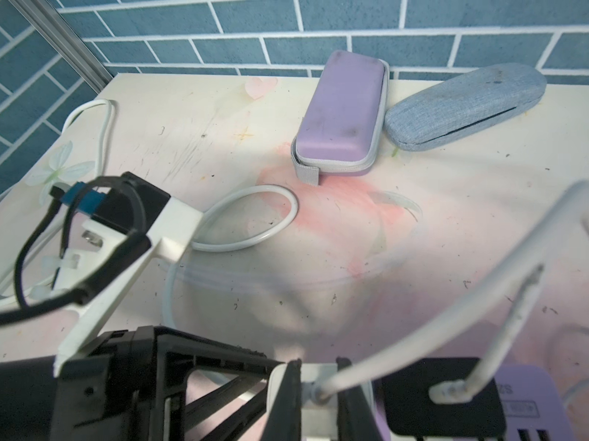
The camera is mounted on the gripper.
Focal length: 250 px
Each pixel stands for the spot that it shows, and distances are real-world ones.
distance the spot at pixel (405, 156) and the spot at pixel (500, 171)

They're about 3.5 inches apart.

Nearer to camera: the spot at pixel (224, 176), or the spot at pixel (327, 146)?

That would be the spot at pixel (327, 146).

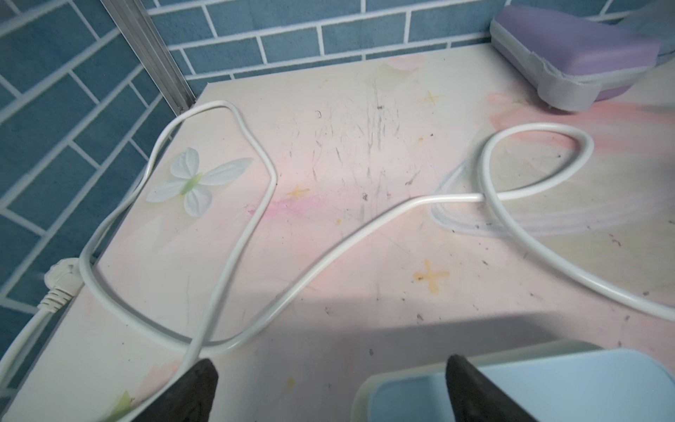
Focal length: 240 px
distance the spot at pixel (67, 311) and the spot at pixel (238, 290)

They're about 5.7 inches apart.

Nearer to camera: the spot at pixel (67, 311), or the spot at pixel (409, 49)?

That would be the spot at pixel (67, 311).

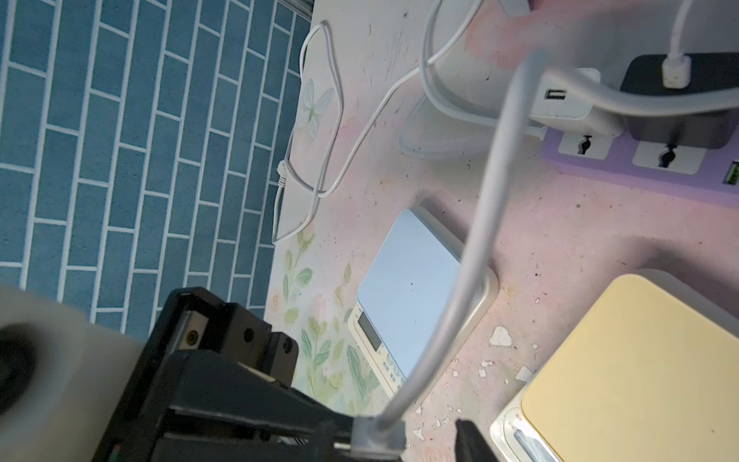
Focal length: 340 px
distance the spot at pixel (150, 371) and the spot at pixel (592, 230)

They're about 11.2 inches apart.

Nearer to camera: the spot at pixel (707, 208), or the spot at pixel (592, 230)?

That would be the spot at pixel (707, 208).

